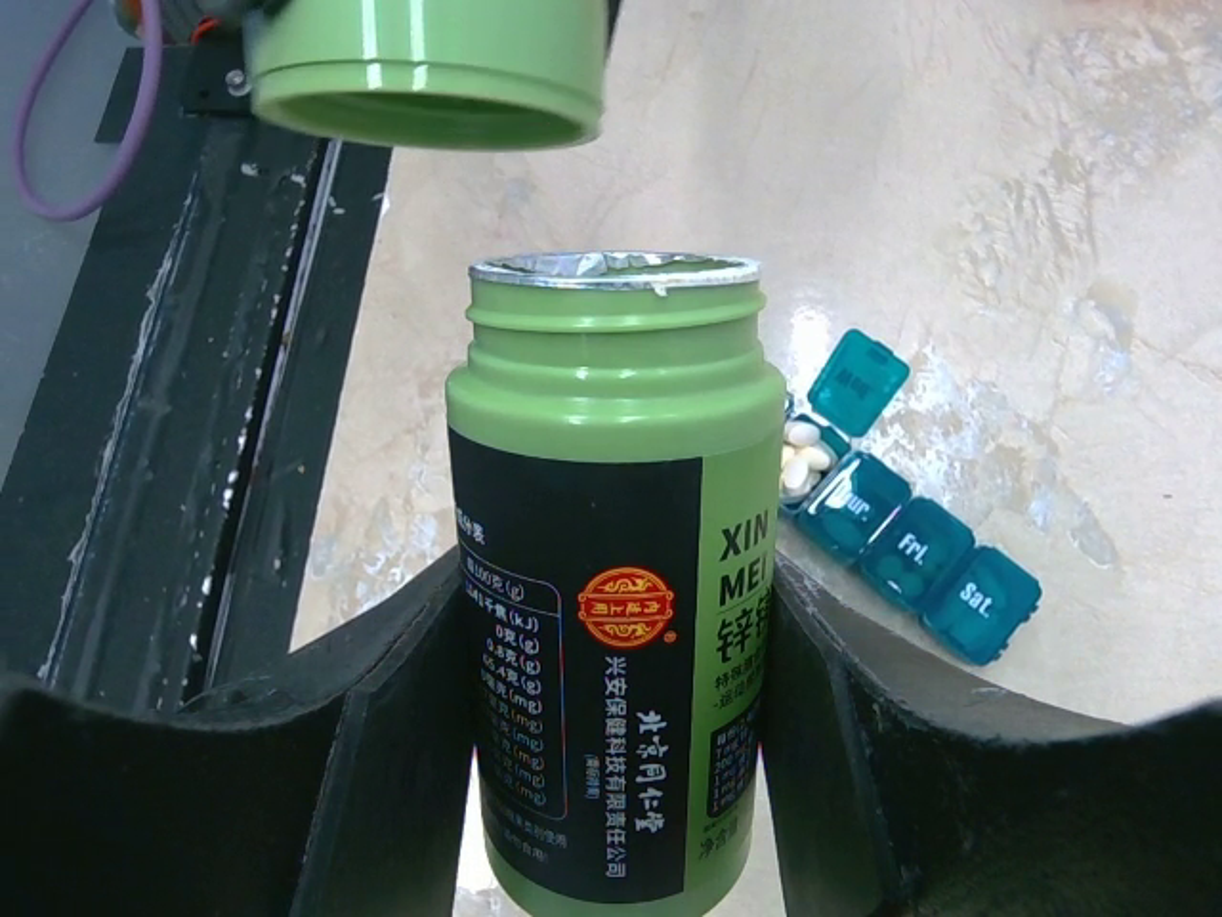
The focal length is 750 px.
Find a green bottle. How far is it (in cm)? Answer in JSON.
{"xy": [617, 396], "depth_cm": 9.0}
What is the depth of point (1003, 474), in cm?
31.0
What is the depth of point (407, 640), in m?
0.094
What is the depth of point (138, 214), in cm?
38.7
